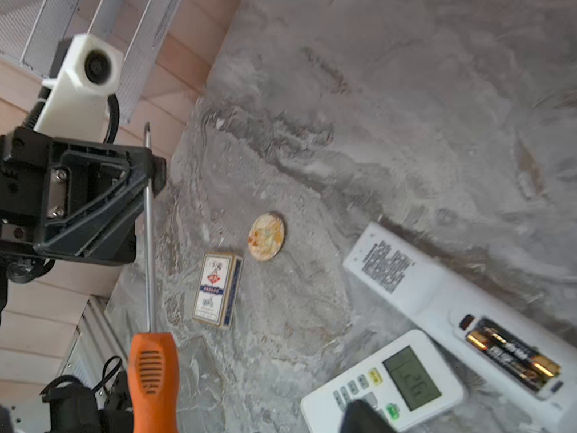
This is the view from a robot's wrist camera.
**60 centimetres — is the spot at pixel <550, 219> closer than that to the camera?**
Yep

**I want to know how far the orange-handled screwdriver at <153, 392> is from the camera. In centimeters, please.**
14.9 centimetres

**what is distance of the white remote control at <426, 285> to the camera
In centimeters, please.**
35.6 centimetres

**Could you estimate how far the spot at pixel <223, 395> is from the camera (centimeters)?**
46.2 centimetres

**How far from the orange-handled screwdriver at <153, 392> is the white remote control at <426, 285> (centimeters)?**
26.0 centimetres

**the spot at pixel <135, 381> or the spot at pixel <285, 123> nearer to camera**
The spot at pixel <135, 381>

